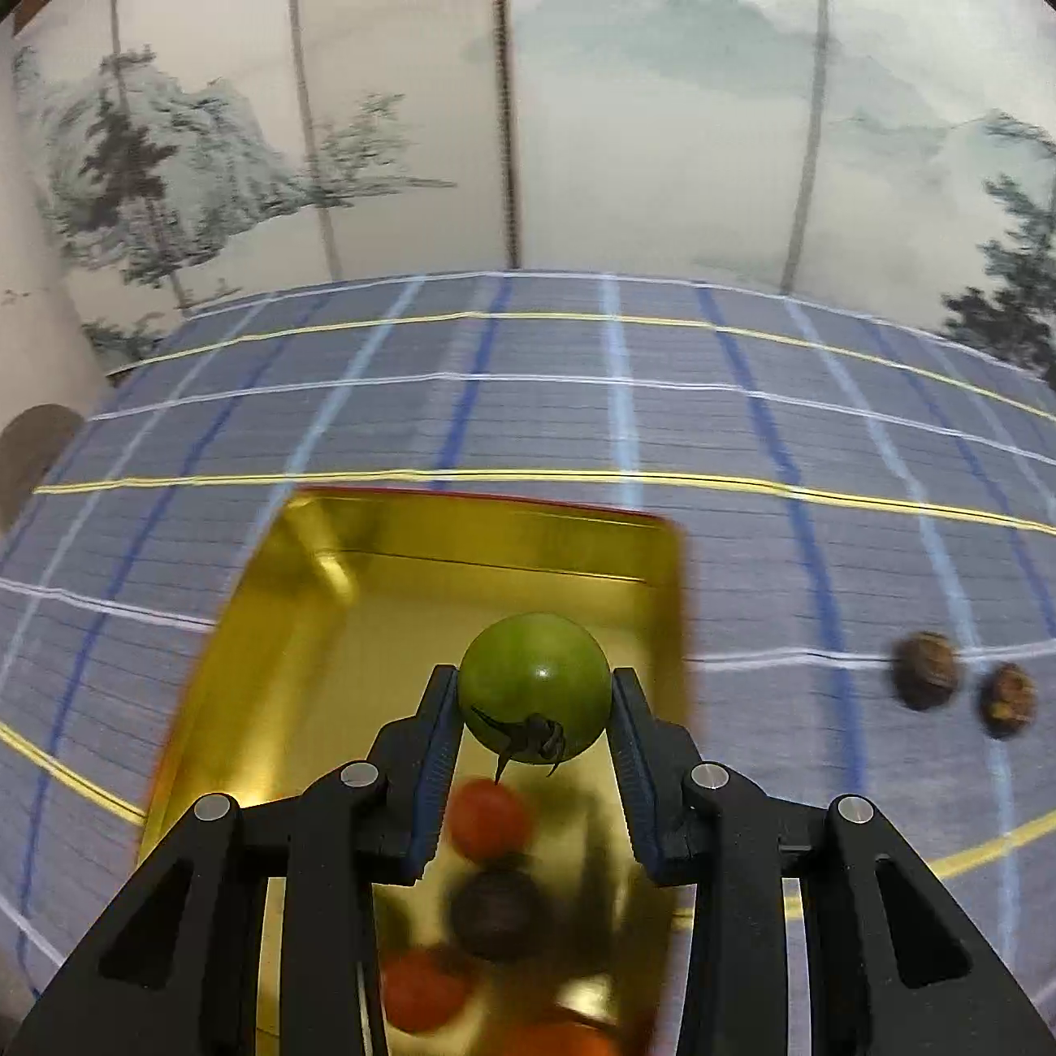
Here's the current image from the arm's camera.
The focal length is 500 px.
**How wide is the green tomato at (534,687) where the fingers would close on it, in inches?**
1.3 inches

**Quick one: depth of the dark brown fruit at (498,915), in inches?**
5.0 inches

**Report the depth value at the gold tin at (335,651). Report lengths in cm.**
21.2 centimeters

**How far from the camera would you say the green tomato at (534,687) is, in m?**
0.101 meters

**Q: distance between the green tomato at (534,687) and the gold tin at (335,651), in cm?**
14.4 centimeters

